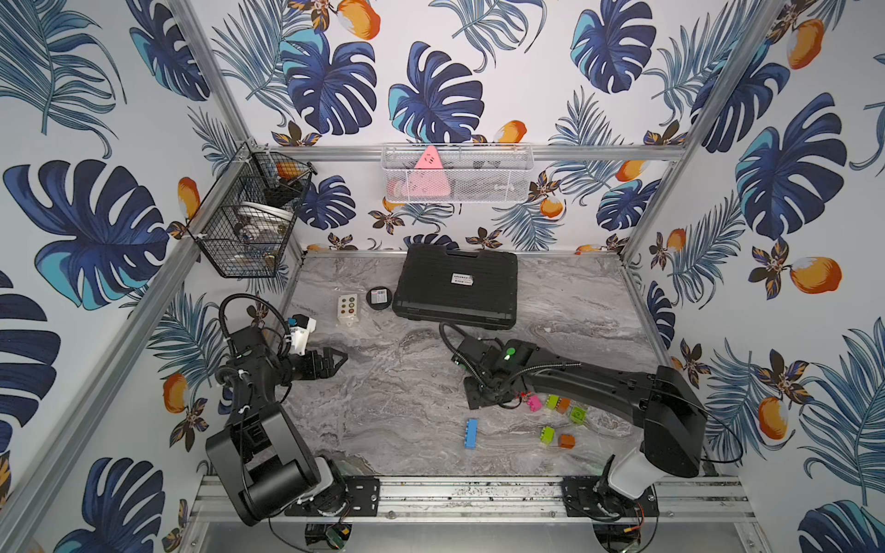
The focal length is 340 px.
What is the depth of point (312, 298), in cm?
112.8
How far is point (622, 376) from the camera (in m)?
0.494
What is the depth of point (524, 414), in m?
0.883
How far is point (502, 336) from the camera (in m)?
1.031
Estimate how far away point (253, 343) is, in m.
0.684
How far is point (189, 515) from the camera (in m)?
0.737
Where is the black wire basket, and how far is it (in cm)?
(244, 231), 84.7 cm
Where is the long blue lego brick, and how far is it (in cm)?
(471, 430), 82.8 cm
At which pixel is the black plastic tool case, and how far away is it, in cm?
(431, 278), 106.9 cm
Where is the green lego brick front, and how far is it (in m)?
(547, 435), 0.826 m
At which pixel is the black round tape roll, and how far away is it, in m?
(379, 298), 1.090 m
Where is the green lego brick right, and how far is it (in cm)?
(578, 414), 86.5 cm
